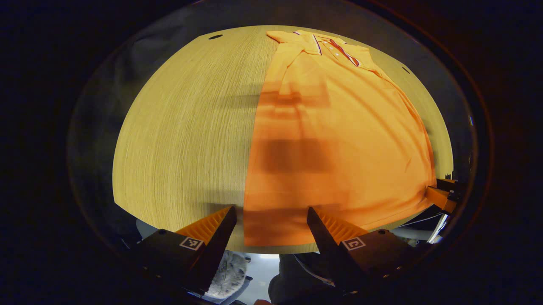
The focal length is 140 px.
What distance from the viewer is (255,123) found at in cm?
16.8

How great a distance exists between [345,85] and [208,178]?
0.269 meters

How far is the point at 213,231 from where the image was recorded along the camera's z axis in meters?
0.089

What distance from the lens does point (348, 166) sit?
0.153m

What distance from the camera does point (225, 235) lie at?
0.103 m

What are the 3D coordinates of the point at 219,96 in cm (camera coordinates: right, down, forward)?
(-8.0, -10.2, 18.0)

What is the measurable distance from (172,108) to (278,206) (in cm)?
25.0

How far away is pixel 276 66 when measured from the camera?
195mm

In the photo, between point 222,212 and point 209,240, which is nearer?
point 209,240

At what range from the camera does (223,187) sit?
14.8 centimetres

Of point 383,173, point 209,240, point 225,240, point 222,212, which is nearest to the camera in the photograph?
point 209,240

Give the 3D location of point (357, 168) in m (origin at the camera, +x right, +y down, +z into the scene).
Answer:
(0.112, 0.021, 0.152)

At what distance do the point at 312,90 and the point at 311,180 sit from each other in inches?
5.96

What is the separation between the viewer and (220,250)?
80 millimetres

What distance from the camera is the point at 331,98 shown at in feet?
0.588

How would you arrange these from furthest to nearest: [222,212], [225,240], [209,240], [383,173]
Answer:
[383,173]
[222,212]
[225,240]
[209,240]

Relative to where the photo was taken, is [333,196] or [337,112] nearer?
[333,196]

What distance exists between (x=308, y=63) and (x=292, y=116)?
0.482 feet

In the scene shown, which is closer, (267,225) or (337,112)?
(267,225)

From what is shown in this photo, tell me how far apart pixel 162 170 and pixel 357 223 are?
0.288 m

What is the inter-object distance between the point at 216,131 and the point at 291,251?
203 millimetres

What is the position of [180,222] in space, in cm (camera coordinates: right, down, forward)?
(-12.7, 10.7, 13.6)

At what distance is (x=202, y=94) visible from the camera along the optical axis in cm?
18.4
